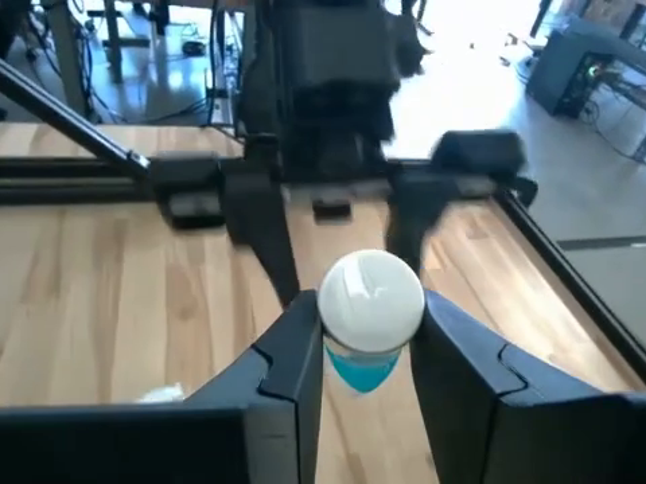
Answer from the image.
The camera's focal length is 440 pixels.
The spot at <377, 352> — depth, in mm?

91 mm.

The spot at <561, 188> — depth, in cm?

234.5 cm.

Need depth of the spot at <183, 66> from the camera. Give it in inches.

100.9 in.

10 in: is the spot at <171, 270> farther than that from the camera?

Yes.

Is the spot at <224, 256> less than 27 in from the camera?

Yes.

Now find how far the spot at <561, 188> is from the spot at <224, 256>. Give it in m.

2.342 m.

